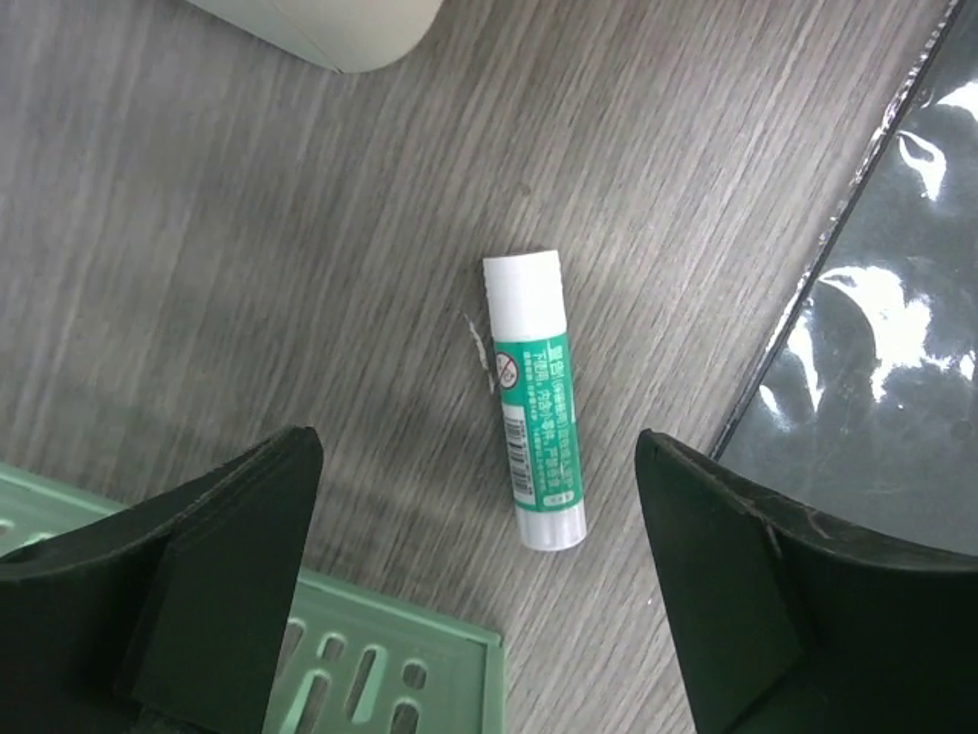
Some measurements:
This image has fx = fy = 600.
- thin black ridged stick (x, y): not in this picture
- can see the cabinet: false
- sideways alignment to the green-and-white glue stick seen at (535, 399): right 0.6 in
